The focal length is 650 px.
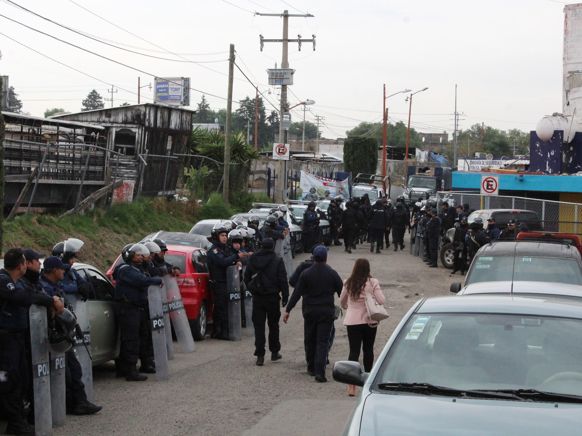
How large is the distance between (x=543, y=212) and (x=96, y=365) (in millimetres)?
17108

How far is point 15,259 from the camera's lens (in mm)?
6033

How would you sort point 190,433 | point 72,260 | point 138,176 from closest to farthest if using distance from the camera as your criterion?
point 190,433
point 72,260
point 138,176

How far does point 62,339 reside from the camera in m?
6.27

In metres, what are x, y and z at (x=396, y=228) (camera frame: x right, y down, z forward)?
(3.97, 0.40, 24.36)

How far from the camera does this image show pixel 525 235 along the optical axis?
12714mm

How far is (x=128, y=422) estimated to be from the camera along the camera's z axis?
6.57 metres

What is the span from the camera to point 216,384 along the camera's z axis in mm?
8059

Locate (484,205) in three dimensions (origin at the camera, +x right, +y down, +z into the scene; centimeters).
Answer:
(806, -51, 2701)

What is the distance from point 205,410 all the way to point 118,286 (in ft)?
7.18

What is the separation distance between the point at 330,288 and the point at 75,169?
39.5 feet

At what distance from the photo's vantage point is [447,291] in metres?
16.0

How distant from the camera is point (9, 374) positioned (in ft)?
19.7

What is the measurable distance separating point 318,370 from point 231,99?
19078mm

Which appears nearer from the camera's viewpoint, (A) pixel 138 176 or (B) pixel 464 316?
(B) pixel 464 316

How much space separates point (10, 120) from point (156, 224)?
5.95 m

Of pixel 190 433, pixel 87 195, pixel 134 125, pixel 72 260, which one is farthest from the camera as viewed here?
pixel 134 125

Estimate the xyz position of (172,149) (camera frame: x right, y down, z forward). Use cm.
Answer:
(-573, -332, 3175)

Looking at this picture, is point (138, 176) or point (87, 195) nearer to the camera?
point (87, 195)

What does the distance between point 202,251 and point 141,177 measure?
1190 cm

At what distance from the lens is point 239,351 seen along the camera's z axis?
10.1 meters

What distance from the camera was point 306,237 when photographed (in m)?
23.4

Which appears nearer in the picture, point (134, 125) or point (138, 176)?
point (138, 176)
